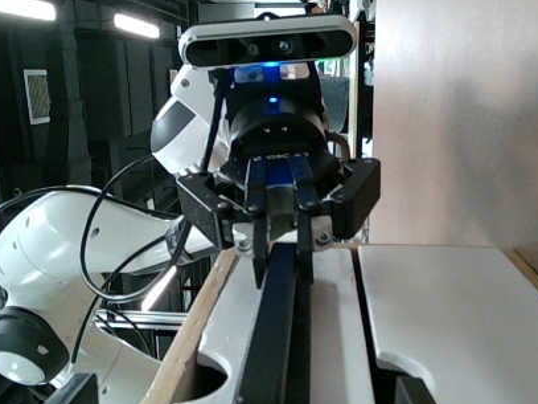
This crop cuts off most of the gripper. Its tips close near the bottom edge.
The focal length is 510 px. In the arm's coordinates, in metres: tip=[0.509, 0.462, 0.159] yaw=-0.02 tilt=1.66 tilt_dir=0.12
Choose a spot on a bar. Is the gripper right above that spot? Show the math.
Bar: at (271, 346)
Where the gripper would land: (285, 388)
Gap right in the picture ≈ 0.015 m (measured parallel to the ground, though from here the point appears left of the landing spot)
Gap up in the picture ≈ -0.007 m (measured parallel to the ground, though from here the point appears above the landing spot)
Picture right, in the arm's axes = (cos(yaw), sin(yaw)) = (cos(-0.02), sin(-0.02)) = (1.000, -0.020)
Picture up, in the arm's axes = (-sin(yaw), cos(yaw)) = (0.020, 1.000)
Move = gap right · picture right + gap up · picture up = 0.015 · (1.000, -0.020) + (-0.007) · (0.020, 1.000) = (0.015, -0.007) m
Target = tip + move = (0.509, 0.462) + (0.015, -0.007) = (0.524, 0.455) m
Length of the move = √(0.015² + (-0.007)²) = 0.017 m
Lined up (within 0.02 m)? 0.017 < 0.02, so yes
